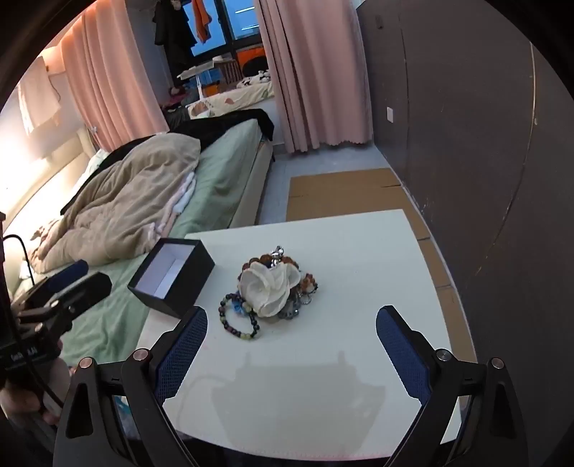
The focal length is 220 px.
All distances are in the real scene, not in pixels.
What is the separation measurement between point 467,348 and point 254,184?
113.4 centimetres

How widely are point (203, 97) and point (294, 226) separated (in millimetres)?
1797

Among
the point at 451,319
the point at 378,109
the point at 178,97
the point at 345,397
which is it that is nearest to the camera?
the point at 345,397

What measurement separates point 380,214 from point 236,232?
26.6 cm

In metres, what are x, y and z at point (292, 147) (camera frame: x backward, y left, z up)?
(-1.584, -0.022, 0.767)

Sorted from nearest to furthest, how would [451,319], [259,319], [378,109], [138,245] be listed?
1. [259,319]
2. [138,245]
3. [451,319]
4. [378,109]

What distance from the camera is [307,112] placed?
137.3 centimetres

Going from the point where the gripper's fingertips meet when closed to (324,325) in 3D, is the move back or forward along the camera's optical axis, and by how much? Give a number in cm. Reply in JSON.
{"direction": "forward", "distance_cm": 12.3}

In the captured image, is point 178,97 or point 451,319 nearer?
point 451,319

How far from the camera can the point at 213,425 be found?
0.181 m

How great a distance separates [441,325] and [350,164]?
4.581ft

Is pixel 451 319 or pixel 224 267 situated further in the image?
pixel 451 319

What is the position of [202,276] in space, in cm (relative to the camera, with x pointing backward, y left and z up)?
(-33.2, 14.0, -4.7)

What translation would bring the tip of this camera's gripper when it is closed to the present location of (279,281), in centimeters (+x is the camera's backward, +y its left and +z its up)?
(-12.8, 1.3, -0.3)

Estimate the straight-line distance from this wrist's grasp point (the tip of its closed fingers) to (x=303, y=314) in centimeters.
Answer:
14.9

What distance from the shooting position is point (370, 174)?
4.180 feet

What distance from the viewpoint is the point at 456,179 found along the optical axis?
0.582 meters

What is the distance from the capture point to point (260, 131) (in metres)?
1.261

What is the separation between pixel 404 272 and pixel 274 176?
1374mm

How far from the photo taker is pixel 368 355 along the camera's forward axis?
213 mm

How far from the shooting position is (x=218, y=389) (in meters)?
0.215

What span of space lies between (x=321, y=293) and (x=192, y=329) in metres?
0.215

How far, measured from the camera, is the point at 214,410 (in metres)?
0.195

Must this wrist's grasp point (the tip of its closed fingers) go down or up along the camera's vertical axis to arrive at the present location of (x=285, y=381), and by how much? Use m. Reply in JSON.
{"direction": "down", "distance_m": 0.112}

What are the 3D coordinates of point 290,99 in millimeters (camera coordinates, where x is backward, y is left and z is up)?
(-1301, -2, 1031)

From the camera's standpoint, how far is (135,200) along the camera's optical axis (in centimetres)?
51.0

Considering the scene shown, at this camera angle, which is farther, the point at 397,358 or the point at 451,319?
the point at 451,319
